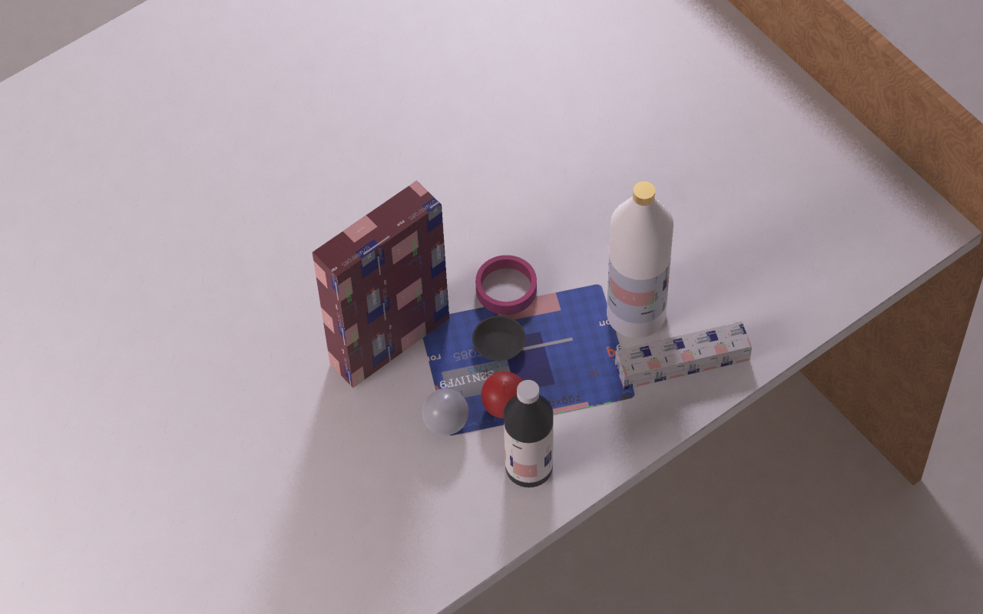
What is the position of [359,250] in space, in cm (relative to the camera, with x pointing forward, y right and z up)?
(294.5, -17.9, 7.7)

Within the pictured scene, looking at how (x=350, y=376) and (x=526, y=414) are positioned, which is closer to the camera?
(x=526, y=414)

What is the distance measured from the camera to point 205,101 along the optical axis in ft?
11.37

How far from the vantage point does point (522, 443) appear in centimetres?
296.9

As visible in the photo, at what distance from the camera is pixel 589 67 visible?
3.49m

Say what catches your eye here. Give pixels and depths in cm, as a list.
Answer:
- ball (445, 411): 307.2 cm
- box (683, 354): 314.3 cm

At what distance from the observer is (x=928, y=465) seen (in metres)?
3.98

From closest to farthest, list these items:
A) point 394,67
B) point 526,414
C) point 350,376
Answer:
point 526,414 → point 350,376 → point 394,67

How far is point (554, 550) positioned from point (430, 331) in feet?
2.69

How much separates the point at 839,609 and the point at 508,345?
983 millimetres

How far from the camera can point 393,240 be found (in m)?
2.96

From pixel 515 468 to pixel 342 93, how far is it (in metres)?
0.76

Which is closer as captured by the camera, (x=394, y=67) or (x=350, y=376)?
(x=350, y=376)

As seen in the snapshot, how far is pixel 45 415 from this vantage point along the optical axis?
3155 mm

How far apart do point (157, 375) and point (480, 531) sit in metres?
0.54

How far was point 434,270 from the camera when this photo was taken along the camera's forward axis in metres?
3.10

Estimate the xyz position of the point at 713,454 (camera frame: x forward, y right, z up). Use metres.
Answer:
(4.000, 0.410, -0.273)

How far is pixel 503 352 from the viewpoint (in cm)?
319.2
